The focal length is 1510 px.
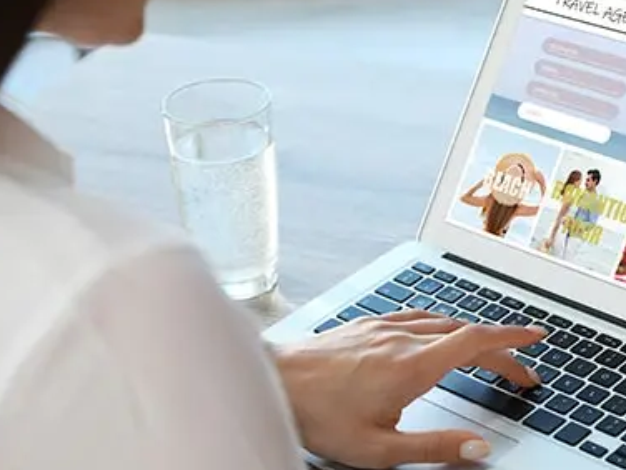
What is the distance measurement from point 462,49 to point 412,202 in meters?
0.75

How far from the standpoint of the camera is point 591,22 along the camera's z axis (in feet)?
3.92

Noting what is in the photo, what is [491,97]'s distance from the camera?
1227mm

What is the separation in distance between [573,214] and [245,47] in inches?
22.8

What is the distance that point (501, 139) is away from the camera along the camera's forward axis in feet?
3.98

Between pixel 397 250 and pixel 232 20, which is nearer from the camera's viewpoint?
pixel 397 250

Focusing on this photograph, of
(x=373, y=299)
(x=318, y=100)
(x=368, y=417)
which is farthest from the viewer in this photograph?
(x=318, y=100)

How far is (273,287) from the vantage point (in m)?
1.22

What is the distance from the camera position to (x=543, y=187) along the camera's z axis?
1.18m

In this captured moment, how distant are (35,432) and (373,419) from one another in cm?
43

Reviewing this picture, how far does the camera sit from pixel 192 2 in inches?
97.2

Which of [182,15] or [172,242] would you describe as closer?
[172,242]

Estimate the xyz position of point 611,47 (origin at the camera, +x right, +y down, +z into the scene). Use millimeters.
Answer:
(234, -147, 1177)

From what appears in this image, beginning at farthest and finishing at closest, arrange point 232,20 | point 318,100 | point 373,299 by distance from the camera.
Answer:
point 232,20 → point 318,100 → point 373,299

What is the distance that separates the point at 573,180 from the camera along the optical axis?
116 cm

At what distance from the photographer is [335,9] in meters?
2.36

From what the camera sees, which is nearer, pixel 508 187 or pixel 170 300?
pixel 170 300

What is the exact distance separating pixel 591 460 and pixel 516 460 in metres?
0.05

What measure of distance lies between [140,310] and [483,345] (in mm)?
471

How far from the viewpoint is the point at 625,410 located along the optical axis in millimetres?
1023

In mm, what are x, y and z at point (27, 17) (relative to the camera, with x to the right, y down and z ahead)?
(-116, -89, 634)

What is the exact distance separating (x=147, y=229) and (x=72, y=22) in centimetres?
16

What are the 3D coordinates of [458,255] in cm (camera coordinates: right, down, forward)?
(12, 2, 122)
